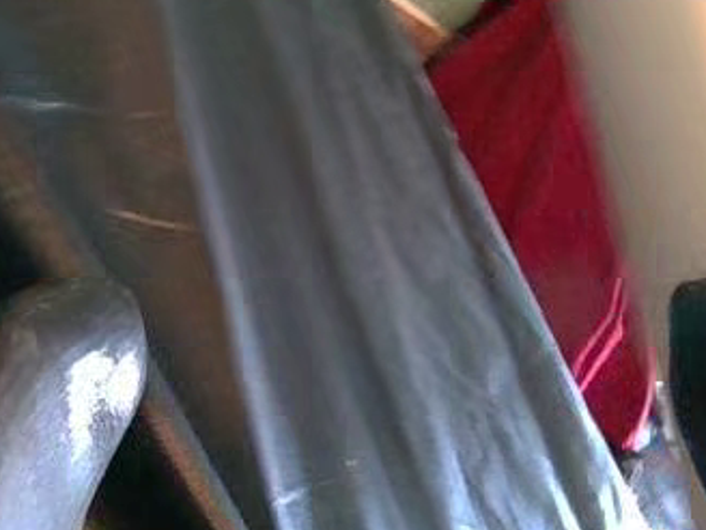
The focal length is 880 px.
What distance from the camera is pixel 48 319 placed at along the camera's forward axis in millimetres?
80

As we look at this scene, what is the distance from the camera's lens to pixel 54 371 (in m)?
0.077

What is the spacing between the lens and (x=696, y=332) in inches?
3.82

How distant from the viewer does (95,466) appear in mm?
90

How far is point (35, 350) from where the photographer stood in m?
0.075

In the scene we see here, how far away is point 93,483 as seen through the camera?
0.090 metres
